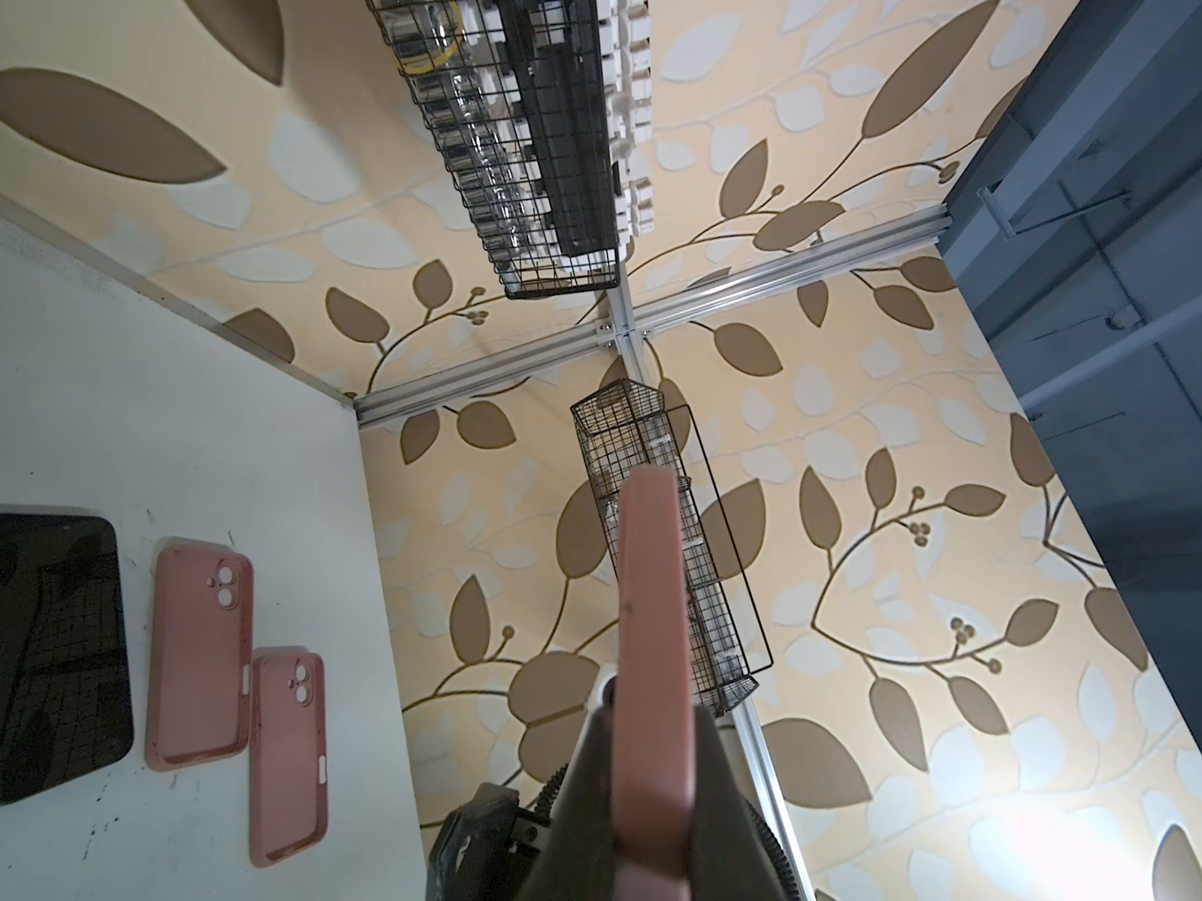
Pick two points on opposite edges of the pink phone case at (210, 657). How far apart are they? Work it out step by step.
True span ≈ 7.1 cm
Opposite edges: (152, 654), (250, 660)
Apparent span = sqrt((250 - 152)^2 + (660 - 654)^2) = 98 px
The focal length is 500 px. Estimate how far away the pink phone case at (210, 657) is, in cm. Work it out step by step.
Distance from the camera = focal length * true span / apparent span = 500 * 7.1 / 98 = 36.2 cm
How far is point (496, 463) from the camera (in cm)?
76.5
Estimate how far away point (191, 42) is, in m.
0.32
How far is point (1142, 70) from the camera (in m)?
1.78
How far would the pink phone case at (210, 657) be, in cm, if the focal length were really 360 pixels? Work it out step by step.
Distance from the camera = focal length * true span / apparent span = 360 * 7.1 / 98 = 26.1 cm
